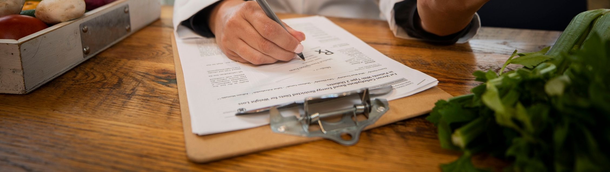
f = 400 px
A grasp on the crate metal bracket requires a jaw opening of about 0.04 m.
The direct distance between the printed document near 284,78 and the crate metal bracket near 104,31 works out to 0.24 m.
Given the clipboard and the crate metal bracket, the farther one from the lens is the crate metal bracket.
